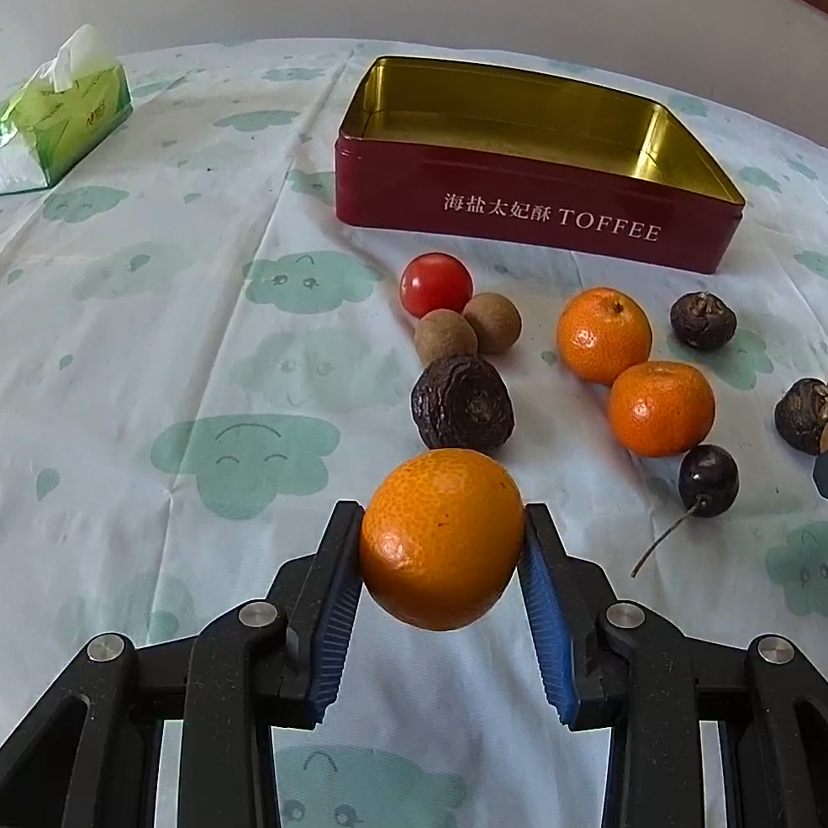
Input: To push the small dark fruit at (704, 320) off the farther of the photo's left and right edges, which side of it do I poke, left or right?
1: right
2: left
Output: 1: right
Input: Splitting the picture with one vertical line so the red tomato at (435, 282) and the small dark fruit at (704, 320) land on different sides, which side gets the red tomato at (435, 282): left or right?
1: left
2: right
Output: 1: left
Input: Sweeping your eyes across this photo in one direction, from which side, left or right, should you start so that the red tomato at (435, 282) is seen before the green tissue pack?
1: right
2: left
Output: 1: right
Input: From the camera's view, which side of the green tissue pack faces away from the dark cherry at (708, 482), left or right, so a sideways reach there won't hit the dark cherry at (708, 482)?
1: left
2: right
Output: 1: left
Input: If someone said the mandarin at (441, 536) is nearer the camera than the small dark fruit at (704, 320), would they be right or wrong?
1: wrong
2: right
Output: 2: right
